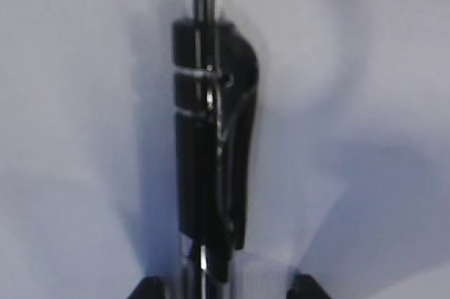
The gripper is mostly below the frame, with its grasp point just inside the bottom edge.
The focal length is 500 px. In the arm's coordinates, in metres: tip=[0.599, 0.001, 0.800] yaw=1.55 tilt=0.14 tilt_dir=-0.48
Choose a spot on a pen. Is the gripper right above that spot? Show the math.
Pen: pixel (216, 77)
Spot straight below the gripper: (223, 290)
Offset right in the image ≈ -0.002 m
Offset up in the image ≈ 0.053 m
Image right, in the arm's axes = (cos(yaw), sin(yaw)) = (cos(1.55), sin(1.55)) = (0.021, 1.000)
Image up, in the arm's axes = (-sin(yaw), cos(yaw)) = (-1.000, 0.021)
Move = offset right · image right + offset up · image up = -0.002 · (0.021, 1.000) + 0.053 · (-1.000, 0.021) = (-0.053, -0.001) m
Goal = tip + move = (0.599, 0.001) + (-0.053, -0.001) = (0.546, 0.000) m
Distance to move = √((-0.053)² + (-0.001)²) = 0.053 m
Lined up (within 0.02 m)? 0.053 ≥ 0.02, so no
